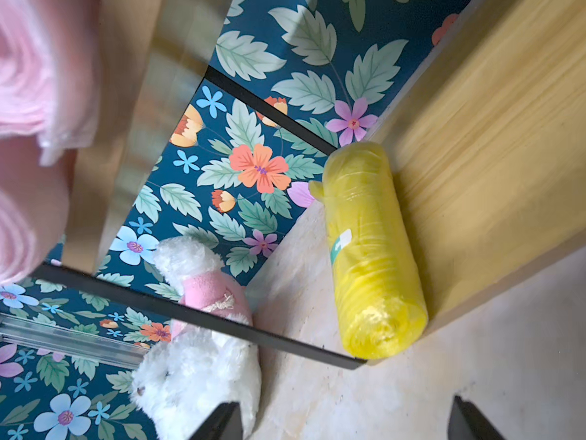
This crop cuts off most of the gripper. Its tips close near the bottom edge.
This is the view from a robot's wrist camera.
- How far forward, along the gripper's axis, is the stored yellow roll from the tips of the jaws? Measure in mm. A rough figure will do.
- 85 millimeters
- Sideways adjustment for the stored yellow roll? Measure in mm. A rough figure will do.
- right 14 millimeters
